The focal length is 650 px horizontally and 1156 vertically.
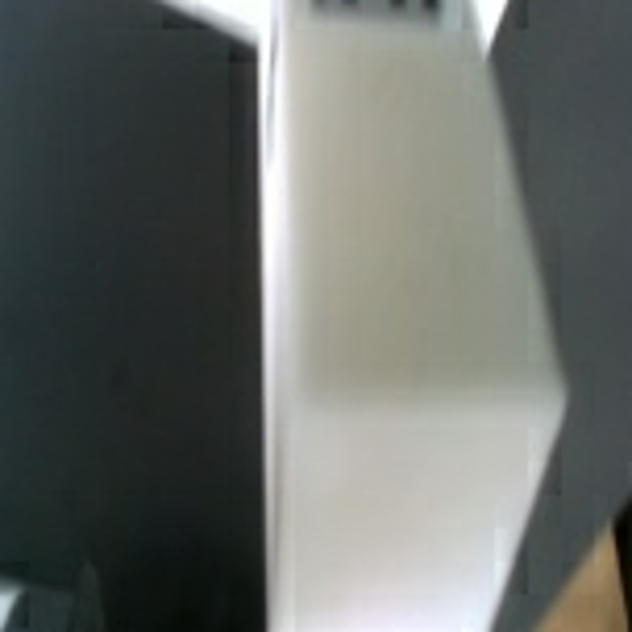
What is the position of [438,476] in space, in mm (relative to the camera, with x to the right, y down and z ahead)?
(14, 11, 77)

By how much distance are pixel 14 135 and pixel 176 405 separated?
0.348 ft

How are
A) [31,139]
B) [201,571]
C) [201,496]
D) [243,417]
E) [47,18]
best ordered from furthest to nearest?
[201,571] → [201,496] → [243,417] → [31,139] → [47,18]

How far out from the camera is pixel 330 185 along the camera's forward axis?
8.4 centimetres

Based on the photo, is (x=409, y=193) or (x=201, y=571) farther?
(x=201, y=571)

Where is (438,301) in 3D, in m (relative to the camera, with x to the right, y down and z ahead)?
(0.015, -0.001, 0.078)

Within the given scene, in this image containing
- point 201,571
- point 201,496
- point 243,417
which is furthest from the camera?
point 201,571

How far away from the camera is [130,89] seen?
236mm

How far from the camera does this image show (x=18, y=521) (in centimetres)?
37.3

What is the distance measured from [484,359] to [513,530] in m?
0.016

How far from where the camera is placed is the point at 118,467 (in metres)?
0.347

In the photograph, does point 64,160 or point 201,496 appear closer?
point 64,160

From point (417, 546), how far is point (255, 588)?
0.333 meters

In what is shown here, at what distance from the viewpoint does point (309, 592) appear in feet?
0.283

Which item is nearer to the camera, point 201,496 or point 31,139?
point 31,139

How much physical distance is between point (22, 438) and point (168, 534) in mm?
83

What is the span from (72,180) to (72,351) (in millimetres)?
63

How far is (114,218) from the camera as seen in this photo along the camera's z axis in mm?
265

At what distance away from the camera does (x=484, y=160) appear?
8.9 centimetres

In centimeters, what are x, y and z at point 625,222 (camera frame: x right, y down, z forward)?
(12.4, -2.1, 25.9)

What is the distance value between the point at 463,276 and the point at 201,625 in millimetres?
378

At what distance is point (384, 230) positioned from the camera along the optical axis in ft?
0.268

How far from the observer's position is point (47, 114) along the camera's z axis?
0.795 feet
